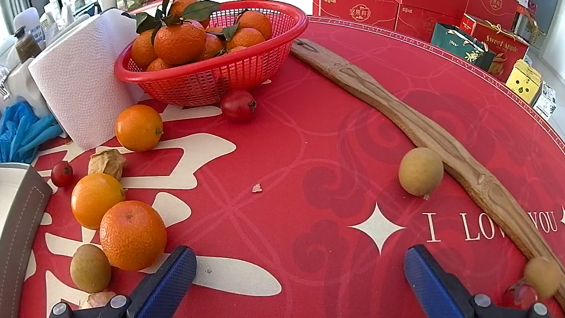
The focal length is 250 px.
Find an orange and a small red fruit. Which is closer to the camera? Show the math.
Orange: at (132, 229), depth ≈ 9.1 cm
Small red fruit: at (237, 105), depth ≈ 15.7 cm
Depths: 9.1 < 15.7
Answer: orange
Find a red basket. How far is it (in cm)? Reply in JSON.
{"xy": [197, 84], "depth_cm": 14.6}
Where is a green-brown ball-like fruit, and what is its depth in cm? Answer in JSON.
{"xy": [420, 167], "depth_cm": 12.0}
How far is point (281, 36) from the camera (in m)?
0.145
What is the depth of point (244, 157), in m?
0.151
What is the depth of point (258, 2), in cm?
21.4
